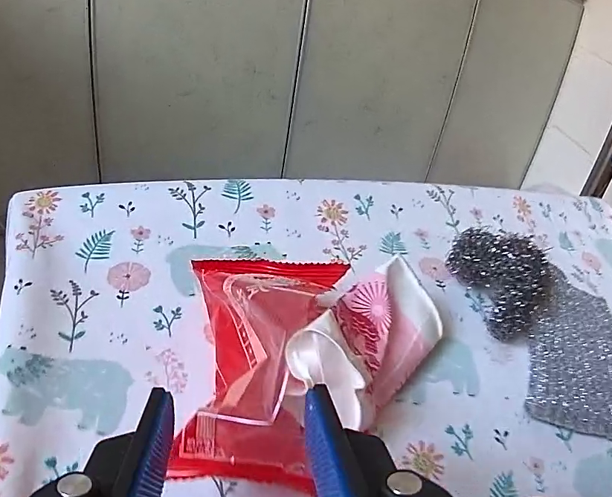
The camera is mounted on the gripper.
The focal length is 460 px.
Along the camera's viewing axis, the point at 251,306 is 17.6 centimetres out.
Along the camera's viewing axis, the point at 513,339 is 24.5 centimetres out.
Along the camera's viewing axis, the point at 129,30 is 71.1 centimetres out.
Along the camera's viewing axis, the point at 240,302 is 17.7 centimetres out.
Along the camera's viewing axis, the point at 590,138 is 104.4 centimetres out.
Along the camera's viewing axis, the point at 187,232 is 25.6 centimetres out.
